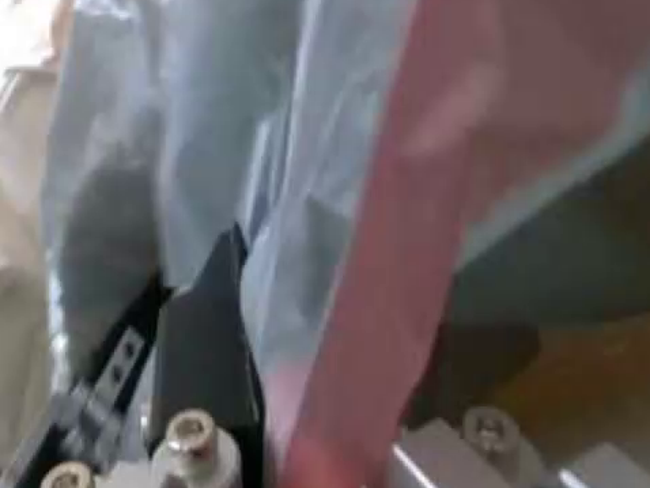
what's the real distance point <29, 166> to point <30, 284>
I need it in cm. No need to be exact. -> 16cm
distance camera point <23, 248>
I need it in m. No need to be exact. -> 0.49m
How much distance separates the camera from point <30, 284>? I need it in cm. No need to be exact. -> 48cm
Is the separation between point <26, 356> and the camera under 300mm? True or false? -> false
